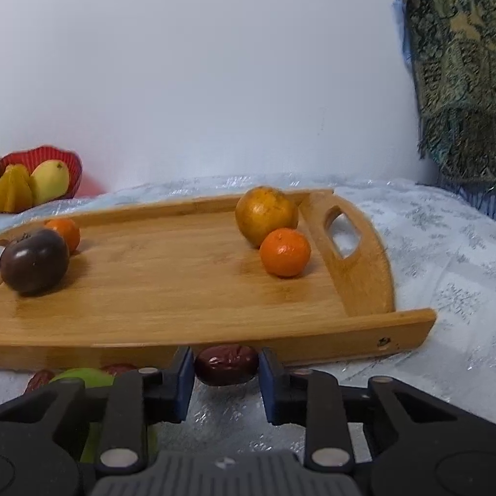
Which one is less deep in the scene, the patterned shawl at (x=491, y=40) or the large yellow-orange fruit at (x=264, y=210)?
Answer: large yellow-orange fruit
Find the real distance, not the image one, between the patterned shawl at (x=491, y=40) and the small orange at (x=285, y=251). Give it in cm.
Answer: 68.4
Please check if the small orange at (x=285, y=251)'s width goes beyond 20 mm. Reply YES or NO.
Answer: YES
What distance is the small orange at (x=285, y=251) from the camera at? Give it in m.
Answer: 0.247
